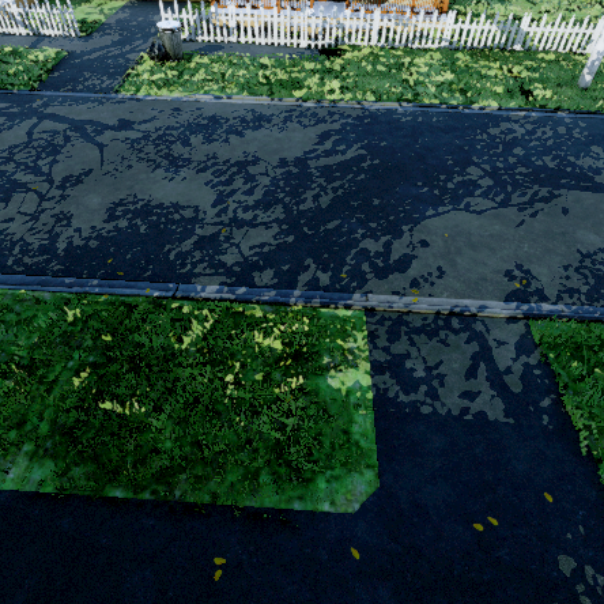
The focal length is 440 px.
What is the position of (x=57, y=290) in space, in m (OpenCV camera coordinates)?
(-3.58, -0.17, 6.31)

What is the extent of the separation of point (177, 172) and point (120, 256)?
2.57 metres

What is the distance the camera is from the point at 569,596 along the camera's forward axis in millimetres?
3854

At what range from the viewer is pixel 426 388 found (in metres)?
5.27

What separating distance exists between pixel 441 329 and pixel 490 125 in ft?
22.5

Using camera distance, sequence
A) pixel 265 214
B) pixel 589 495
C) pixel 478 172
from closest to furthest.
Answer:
1. pixel 589 495
2. pixel 265 214
3. pixel 478 172

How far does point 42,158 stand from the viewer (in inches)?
345

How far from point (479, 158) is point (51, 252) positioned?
8.44 metres

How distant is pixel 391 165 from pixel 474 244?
2705mm

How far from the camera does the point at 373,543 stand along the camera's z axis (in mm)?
4077

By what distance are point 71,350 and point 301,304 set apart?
306 cm

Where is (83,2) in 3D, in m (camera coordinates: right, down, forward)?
(-8.42, -11.56, 16.26)

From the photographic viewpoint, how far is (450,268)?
6.85m

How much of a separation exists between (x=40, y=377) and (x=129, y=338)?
3.56 feet

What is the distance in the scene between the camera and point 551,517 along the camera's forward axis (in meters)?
4.28

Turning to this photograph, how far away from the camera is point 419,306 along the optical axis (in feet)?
20.4

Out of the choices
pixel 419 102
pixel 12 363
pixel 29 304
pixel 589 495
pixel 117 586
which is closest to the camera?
pixel 117 586

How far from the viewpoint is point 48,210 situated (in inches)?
299

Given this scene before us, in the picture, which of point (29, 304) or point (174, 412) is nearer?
point (174, 412)

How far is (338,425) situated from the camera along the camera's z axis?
4.90 meters

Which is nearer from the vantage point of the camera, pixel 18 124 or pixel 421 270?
pixel 421 270

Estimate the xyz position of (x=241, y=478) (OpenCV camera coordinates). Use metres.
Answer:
(-0.62, 1.78, 4.45)

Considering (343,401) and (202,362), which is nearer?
(343,401)
